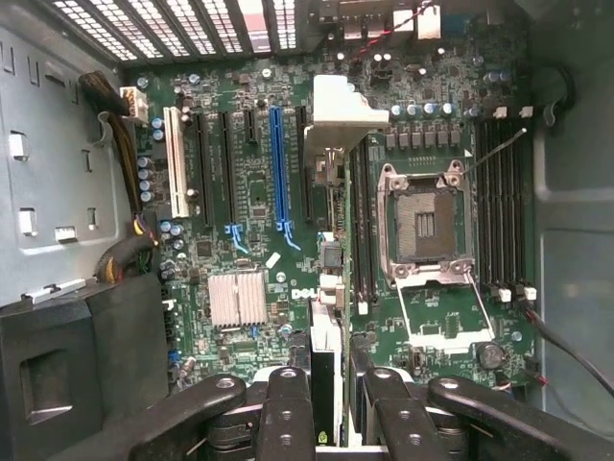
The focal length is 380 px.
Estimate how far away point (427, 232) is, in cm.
31.0
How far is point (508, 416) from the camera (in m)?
0.092
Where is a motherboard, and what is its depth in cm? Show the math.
Pixel: (267, 218)
Endpoints: (158, 214), (530, 200)
Span in pixels = √((530 - 158)² + (214 - 200)²) = 372 px
True span ≈ 30.6 cm
Distance = focal length × true span / span in pixels = 380 × 30.6 / 372 = 31.3 cm
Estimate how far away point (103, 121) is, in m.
0.258
